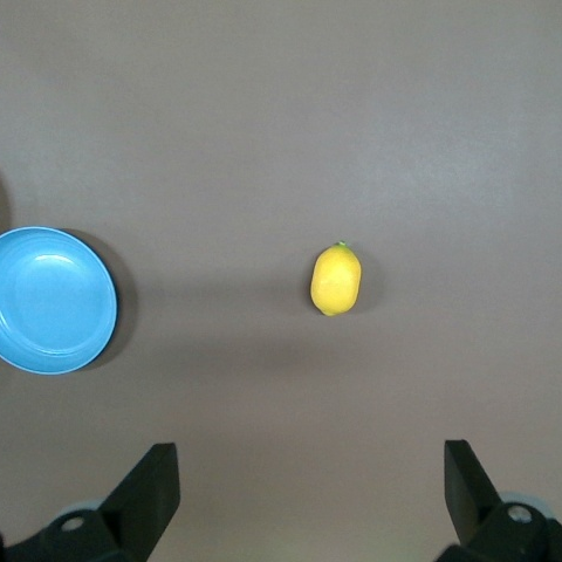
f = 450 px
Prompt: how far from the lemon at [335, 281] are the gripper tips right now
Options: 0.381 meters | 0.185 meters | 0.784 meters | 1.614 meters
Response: 0.381 meters

